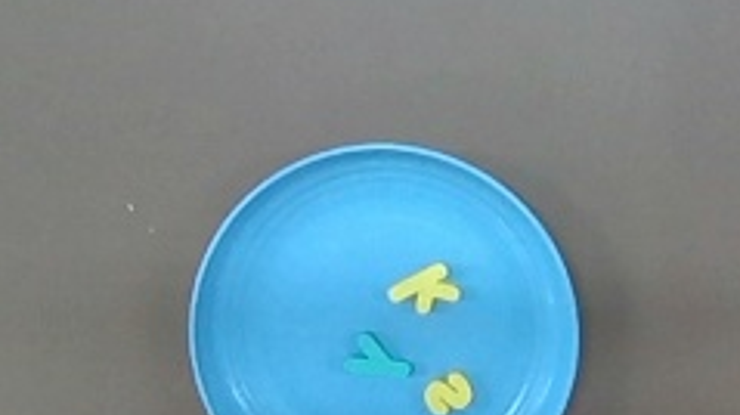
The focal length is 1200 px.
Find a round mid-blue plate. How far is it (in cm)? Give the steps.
Location: (385, 326)
Endpoints: (190, 334), (577, 334)
Size in pixels = 577 − 190 = 387 px
Real size ≈ 19.7 cm
Distance = focal length × real size / size in pixels = 1200 × 19.7 / 387 = 61.1 cm
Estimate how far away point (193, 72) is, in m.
0.617
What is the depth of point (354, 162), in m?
0.606
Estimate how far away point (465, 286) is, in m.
0.619
